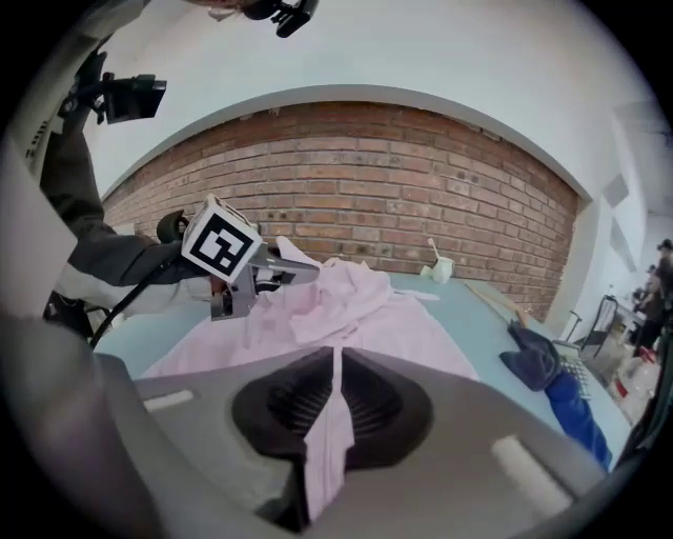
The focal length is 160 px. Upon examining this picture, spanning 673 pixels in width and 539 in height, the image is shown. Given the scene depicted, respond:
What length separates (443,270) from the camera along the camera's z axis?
52.4 cm

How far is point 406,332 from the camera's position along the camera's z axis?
295 mm

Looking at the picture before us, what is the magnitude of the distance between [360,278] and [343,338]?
0.821 feet

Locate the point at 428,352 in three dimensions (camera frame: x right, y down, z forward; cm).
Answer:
(16.5, 15.2, 24.6)

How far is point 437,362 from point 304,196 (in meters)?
0.67

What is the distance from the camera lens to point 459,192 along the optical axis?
0.52m

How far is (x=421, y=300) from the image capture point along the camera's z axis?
430 mm

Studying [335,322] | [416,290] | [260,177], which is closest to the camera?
[335,322]

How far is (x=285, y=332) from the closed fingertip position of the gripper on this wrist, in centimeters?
20.3

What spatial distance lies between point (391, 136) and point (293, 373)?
73.4cm

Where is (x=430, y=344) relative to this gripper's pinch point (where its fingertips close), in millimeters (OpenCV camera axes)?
(185, 93, 155)

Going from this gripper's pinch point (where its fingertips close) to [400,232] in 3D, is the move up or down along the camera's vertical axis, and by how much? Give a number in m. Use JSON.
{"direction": "up", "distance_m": 0.200}

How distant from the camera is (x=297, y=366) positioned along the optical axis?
7.6cm

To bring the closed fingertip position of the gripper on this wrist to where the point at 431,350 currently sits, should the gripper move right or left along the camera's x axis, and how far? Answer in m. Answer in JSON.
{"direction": "right", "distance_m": 0.181}

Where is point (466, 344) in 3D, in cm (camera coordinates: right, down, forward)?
(27.2, 16.1, 26.1)

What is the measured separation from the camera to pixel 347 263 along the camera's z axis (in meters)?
0.59

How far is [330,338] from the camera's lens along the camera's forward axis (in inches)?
10.50

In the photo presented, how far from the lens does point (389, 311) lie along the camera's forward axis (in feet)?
1.17

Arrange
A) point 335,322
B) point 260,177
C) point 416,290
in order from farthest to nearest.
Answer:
point 260,177 → point 416,290 → point 335,322

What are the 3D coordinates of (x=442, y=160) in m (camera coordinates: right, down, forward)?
(0.414, -0.429, 0.488)

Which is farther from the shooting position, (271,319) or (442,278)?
(442,278)

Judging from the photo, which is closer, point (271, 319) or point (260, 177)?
point (271, 319)

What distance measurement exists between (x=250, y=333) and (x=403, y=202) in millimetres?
638

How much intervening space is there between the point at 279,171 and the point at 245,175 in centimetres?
17.1

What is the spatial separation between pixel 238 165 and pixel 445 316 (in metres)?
0.97

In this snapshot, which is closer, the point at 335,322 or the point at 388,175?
the point at 335,322

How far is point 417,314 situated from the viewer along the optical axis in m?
0.34
